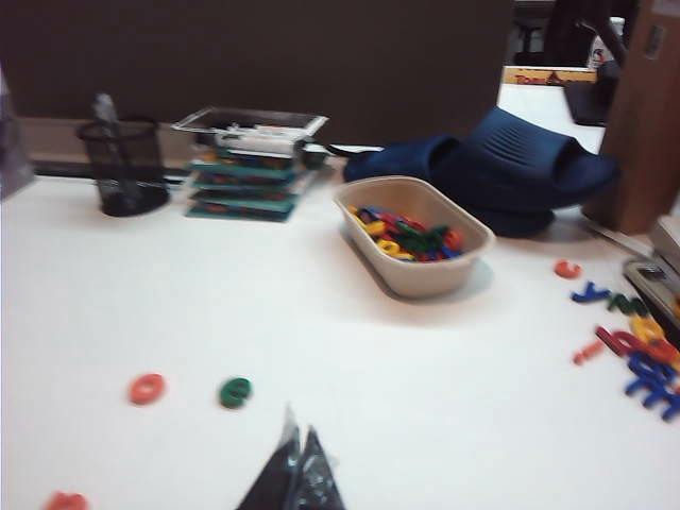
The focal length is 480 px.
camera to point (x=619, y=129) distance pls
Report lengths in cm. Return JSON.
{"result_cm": 51.1}
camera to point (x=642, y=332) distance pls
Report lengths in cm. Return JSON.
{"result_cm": 38.9}
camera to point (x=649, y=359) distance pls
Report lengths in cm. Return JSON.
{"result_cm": 36.5}
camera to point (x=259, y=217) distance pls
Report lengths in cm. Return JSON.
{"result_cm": 58.2}
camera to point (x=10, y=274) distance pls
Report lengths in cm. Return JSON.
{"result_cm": 48.1}
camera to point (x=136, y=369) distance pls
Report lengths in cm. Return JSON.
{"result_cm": 36.8}
